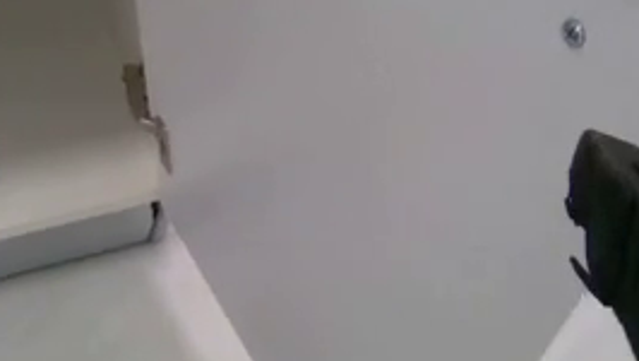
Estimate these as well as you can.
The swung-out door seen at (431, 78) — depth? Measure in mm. It's roughly 277 mm from the lens.
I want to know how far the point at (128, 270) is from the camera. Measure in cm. Roughly 79.8 cm.
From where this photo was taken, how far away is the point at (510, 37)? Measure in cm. The camera is 23.5 cm from the point at (510, 37).
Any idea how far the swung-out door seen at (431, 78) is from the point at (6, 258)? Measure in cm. I'd say 61.7 cm.
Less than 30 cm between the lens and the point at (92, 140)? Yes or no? no
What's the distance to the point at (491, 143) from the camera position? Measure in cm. I'd estimate 26.2 cm.
